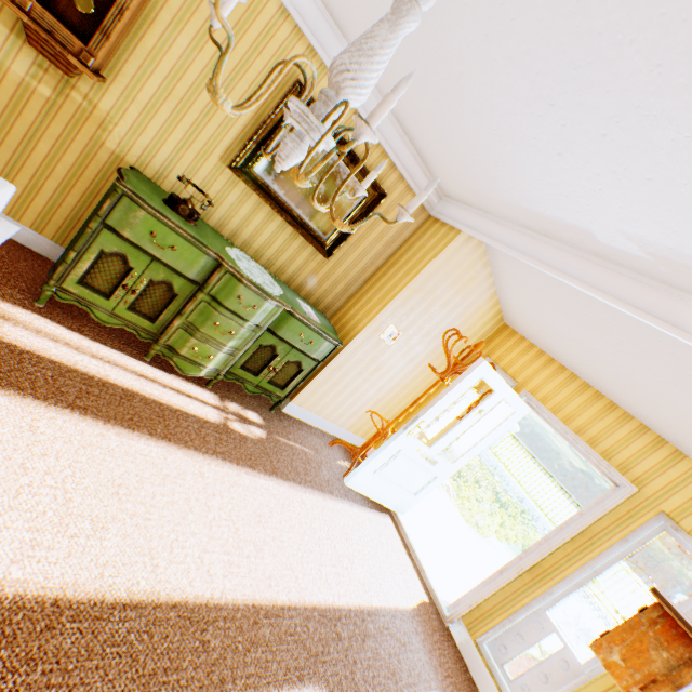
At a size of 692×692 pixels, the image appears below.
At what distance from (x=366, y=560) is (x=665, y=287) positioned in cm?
329

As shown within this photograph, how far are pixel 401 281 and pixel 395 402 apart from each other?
6.13 feet

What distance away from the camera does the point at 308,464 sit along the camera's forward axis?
390 cm

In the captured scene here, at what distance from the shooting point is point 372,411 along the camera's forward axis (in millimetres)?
4484

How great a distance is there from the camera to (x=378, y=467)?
4012mm

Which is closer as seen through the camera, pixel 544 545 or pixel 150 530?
pixel 150 530

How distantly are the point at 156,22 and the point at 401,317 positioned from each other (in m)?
3.36

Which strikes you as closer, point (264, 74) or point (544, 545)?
point (264, 74)

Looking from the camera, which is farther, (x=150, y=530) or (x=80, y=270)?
(x=80, y=270)

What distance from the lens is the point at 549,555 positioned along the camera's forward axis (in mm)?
3342

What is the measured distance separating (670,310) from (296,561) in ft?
10.2

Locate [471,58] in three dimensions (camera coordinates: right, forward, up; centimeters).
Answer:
(71, 194, 161)

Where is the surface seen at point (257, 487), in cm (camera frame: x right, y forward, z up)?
(-77, 302, -123)

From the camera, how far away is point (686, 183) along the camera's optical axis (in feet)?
4.96

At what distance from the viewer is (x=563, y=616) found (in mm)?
8297

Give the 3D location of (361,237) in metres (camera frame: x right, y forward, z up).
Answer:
(0.19, 4.15, 1.30)

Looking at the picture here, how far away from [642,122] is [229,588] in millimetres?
3224

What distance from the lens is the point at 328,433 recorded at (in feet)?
16.0

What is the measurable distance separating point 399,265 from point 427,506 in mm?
3895

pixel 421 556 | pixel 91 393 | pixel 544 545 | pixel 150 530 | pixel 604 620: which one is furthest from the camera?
pixel 604 620

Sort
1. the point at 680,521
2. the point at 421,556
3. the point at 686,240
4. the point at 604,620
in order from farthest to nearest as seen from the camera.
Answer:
the point at 604,620 → the point at 421,556 → the point at 680,521 → the point at 686,240

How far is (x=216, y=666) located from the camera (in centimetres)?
180

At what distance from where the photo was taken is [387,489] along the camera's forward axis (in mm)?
4238
